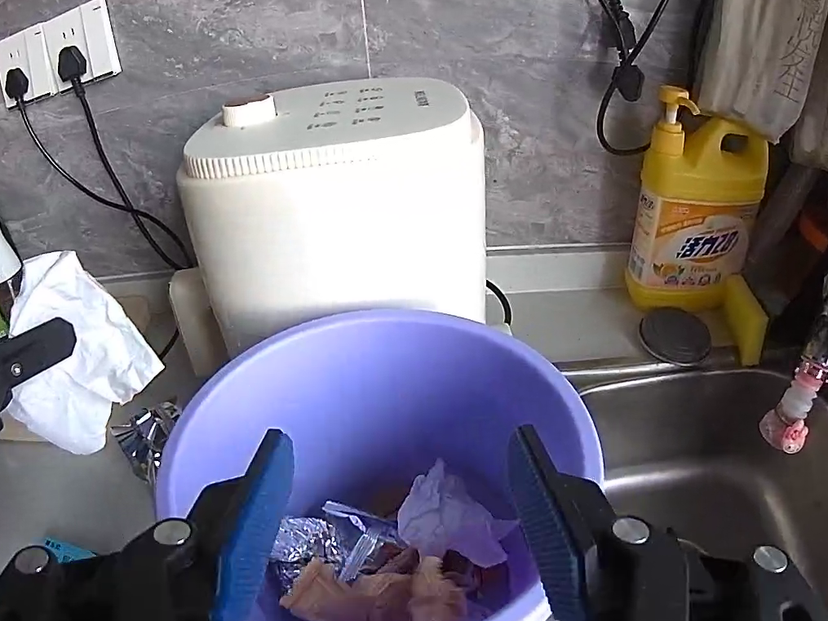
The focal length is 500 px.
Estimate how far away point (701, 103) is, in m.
0.38
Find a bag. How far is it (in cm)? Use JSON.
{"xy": [76, 352], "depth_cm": 17.8}
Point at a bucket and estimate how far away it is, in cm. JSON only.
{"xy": [382, 368], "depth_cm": 28.5}
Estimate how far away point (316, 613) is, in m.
0.23
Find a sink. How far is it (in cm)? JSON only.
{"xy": [749, 482], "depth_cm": 45.2}
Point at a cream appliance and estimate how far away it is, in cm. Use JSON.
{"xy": [333, 213], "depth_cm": 26.3}
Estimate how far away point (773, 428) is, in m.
0.32
